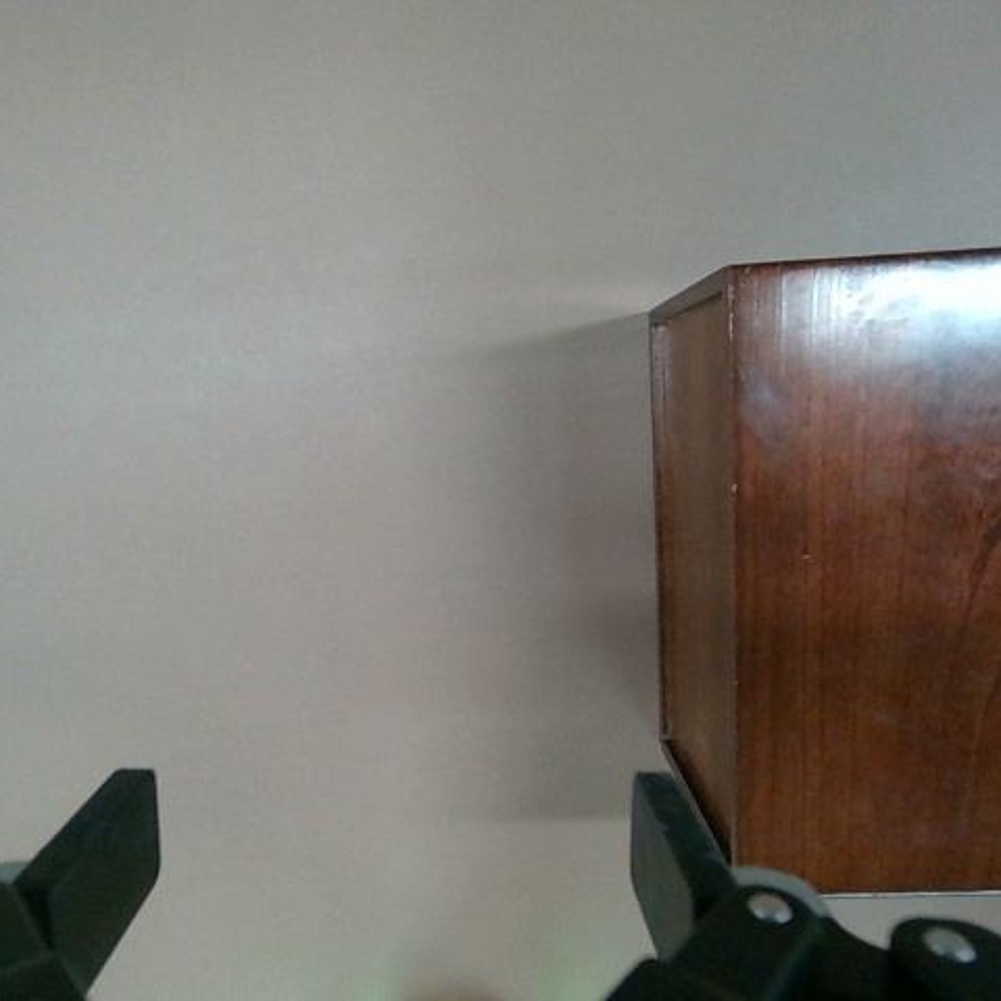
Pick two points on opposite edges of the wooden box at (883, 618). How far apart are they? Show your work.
Actual span ≈ 33.7 cm
Edges: (878, 256), (887, 888)
Span in the image = √((887 - 878)² + (888 - 256)²) = 632 px
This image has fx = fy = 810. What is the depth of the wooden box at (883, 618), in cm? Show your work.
Depth = focal length × actual span / span in the image = 810 × 33.7 / 632 = 43.2 cm
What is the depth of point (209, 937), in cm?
70.0
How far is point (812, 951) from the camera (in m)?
0.100
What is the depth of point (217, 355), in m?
0.637
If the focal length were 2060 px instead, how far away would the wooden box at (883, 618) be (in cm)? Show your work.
Depth = focal length × actual span / span in the image = 2060 × 33.7 / 632 = 109.8 cm
